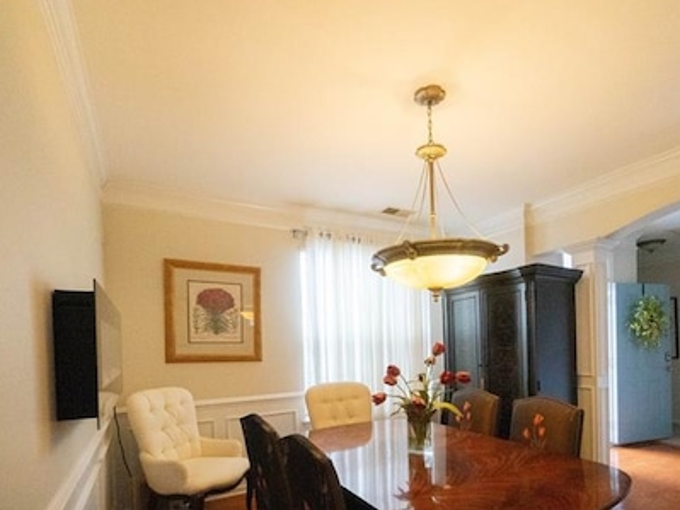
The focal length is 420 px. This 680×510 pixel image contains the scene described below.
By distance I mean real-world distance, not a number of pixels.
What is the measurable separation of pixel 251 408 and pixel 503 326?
2349 millimetres

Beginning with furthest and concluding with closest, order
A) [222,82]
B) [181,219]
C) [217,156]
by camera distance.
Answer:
[181,219]
[217,156]
[222,82]

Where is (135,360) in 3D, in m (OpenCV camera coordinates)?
(-1.57, 0.84, 3.49)

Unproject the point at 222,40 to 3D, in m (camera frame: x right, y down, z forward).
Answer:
(-0.47, -0.88, 1.83)

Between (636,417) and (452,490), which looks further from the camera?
(636,417)

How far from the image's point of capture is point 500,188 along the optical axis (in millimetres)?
3435

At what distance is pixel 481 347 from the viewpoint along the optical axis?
3819 mm

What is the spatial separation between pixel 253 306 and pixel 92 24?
255 cm

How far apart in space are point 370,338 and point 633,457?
3139 millimetres

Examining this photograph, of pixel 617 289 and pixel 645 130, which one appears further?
pixel 617 289

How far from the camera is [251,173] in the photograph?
330 centimetres

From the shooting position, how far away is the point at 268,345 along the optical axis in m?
3.95

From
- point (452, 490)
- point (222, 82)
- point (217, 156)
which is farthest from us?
point (217, 156)

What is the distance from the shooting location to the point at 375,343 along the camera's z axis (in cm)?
428

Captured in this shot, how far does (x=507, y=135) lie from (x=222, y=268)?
2.58 m

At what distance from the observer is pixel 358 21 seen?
1.67m

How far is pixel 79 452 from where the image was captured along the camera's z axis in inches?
72.4

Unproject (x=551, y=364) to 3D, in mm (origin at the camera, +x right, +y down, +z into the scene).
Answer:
(1779, 916, 3353)

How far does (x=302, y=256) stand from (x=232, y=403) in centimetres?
145

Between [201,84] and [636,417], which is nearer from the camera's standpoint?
[201,84]

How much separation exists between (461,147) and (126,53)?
1876 mm

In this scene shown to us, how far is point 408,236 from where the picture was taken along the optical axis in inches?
182

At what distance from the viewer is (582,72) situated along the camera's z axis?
6.21ft
